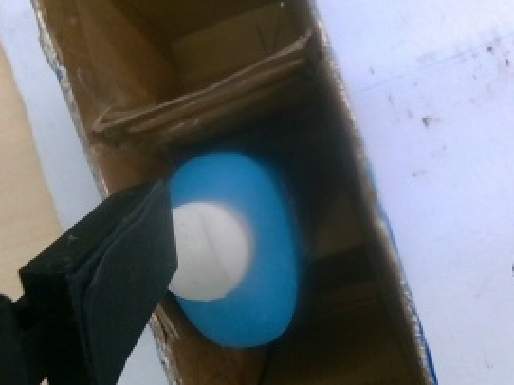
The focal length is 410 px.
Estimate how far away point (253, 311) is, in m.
0.16
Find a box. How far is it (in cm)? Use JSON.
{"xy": [184, 36], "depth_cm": 32.8}
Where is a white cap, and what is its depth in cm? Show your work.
Pixel: (213, 232)
Edges: (209, 301), (214, 204)
Span in the image = √((214 − 209)² + (301 − 204)²) = 97 px
Real span ≈ 3.2 cm
Distance = focal length × real span ÷ span in the image = 410 × 3.2 ÷ 97 = 13.5 cm
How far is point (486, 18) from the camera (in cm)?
32.4
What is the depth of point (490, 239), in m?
0.32
